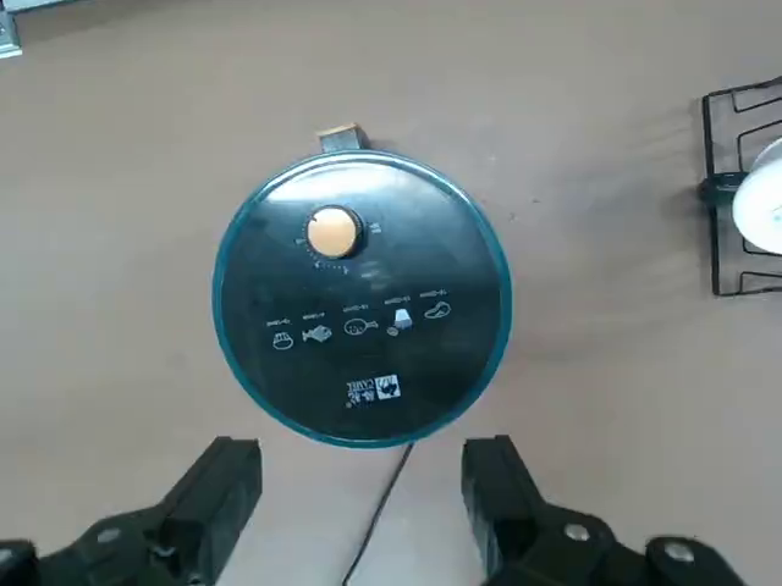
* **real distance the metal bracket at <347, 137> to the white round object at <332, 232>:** 17 cm
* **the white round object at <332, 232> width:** 3 cm
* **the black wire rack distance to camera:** 47 cm
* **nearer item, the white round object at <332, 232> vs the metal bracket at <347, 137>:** The white round object
